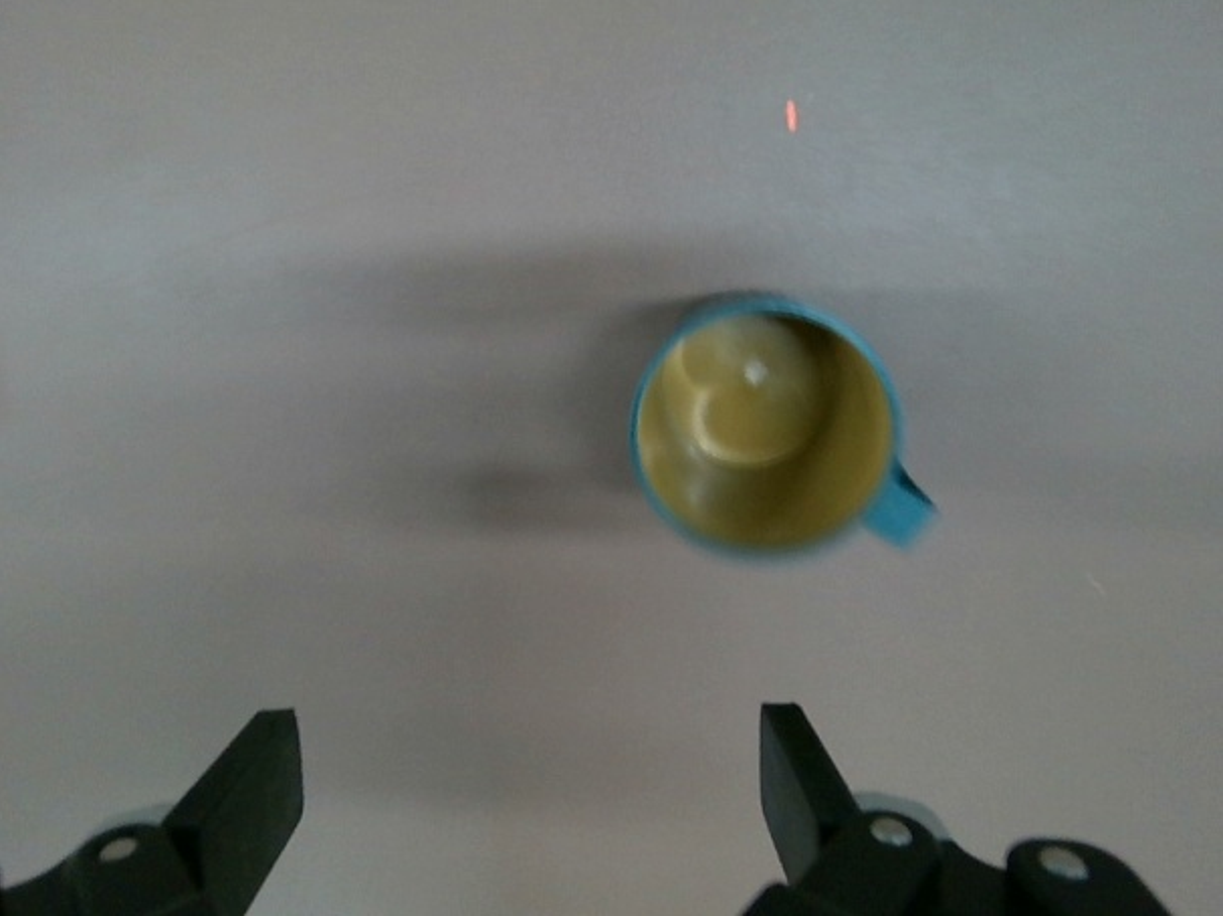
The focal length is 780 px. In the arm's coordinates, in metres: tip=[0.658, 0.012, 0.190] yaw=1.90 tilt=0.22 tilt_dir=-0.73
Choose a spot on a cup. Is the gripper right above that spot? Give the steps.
Cup: at (767, 432)
Where the gripper would land: (636, 473)
Error right in the image ~ 0.056 m
Error up in the image ~ 0.022 m
Image right, in the arm's axes = (cos(yaw), sin(yaw)) = (cos(1.90), sin(1.90)) = (-0.323, 0.946)
Image up, in the arm's axes = (-sin(yaw), cos(yaw)) = (-0.946, -0.323)
Move = error right * image right + error up * image up = 0.056 * (-0.323, 0.946) + 0.022 * (-0.946, -0.323) = (-0.039, 0.046) m
Target = tip + move = (0.658, 0.012) + (-0.039, 0.046) = (0.619, 0.058) m
Length of the move = sqrt((-0.039)**2 + 0.046**2) = 0.060 m
Lined up (within 0.02 m)? 0.060 >= 0.02, so no
